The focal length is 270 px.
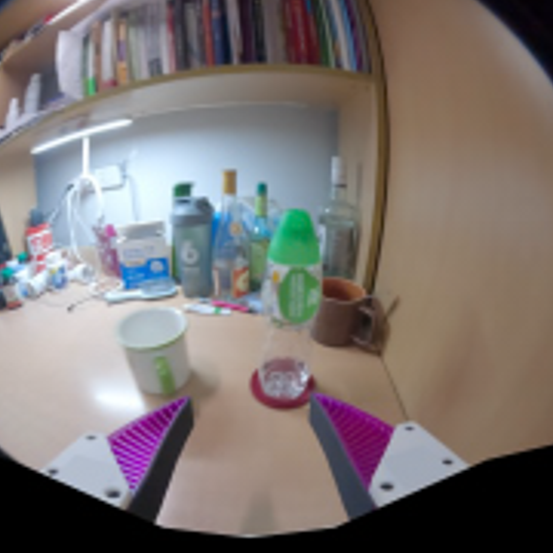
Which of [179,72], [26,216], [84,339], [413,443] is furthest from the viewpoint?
[26,216]

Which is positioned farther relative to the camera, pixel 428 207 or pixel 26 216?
pixel 26 216

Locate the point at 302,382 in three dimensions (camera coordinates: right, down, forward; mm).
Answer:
(35, 131, 318)

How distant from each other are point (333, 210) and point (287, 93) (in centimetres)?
27.6

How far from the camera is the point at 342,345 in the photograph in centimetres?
44.1

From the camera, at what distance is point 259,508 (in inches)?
7.27

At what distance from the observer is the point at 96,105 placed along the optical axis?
13.68 inches

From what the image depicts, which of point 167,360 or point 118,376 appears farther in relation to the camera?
point 118,376

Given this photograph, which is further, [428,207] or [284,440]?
[428,207]

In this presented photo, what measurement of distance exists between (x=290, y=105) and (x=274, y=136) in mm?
115

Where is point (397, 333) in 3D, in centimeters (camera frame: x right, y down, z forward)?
(18.7, 8.3, 37.5)

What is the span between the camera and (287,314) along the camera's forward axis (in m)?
0.261

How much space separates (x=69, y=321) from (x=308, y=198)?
0.740 metres

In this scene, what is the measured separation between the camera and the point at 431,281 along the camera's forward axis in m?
0.294

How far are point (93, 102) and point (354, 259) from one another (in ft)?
1.983

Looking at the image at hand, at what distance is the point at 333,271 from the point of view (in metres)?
0.531

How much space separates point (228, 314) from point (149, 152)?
1.933ft

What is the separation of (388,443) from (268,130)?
32.08 inches

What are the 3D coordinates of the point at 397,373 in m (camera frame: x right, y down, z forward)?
(0.185, 0.140, 0.354)

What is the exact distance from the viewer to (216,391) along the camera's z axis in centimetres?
33.5

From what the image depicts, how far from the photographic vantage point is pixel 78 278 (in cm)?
61.4

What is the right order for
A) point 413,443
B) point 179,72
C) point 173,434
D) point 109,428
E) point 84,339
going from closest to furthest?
point 413,443
point 173,434
point 109,428
point 179,72
point 84,339

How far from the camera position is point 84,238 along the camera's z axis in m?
0.741
